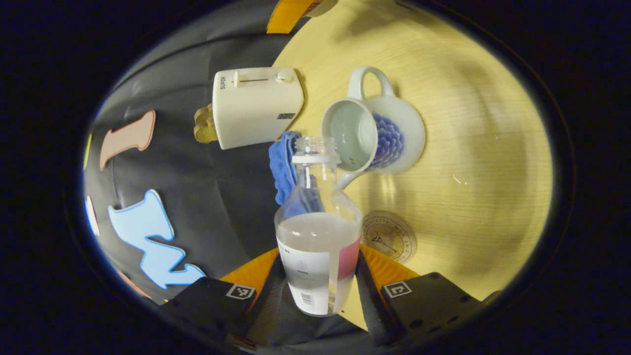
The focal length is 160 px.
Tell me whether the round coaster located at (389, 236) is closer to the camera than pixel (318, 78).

yes

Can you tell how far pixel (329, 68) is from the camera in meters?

0.207

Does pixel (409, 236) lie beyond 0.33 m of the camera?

no

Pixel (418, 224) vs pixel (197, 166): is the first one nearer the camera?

yes

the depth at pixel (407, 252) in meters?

0.182

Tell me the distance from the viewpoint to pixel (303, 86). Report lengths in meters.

0.279

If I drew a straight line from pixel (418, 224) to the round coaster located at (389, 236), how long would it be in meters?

0.056

